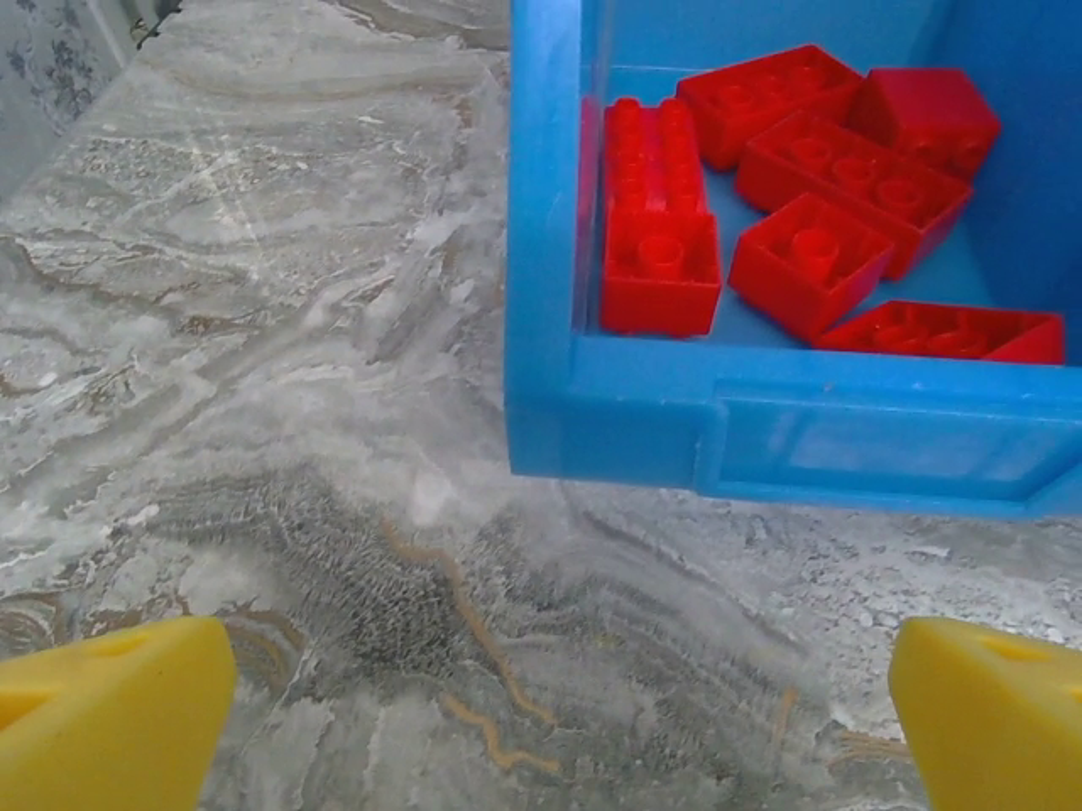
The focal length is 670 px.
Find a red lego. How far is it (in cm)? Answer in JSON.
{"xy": [930, 114], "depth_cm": 21.3}
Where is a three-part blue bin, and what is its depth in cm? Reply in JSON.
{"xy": [737, 413], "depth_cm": 12.4}
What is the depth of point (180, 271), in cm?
22.3
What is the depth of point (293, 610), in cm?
15.3
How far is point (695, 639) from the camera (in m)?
0.149
